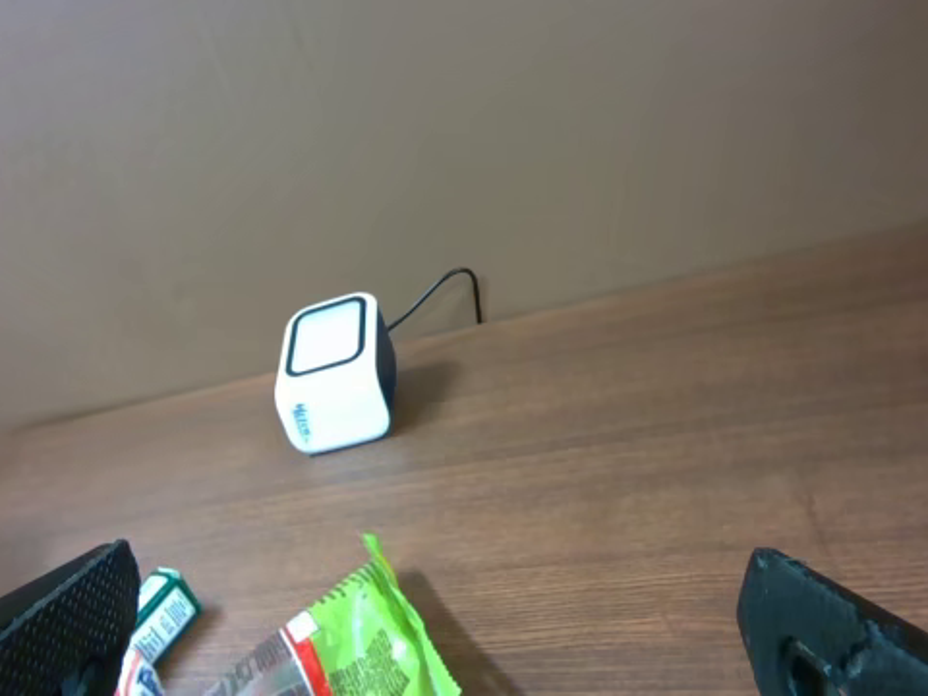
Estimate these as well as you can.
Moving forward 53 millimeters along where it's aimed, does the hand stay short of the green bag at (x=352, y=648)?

yes

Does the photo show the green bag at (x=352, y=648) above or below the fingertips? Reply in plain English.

In the photo, the green bag at (x=352, y=648) is below the fingertips.

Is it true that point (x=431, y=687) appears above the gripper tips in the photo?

No.

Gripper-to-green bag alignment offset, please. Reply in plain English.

Translate 40 millimeters left and 171 millimeters down.

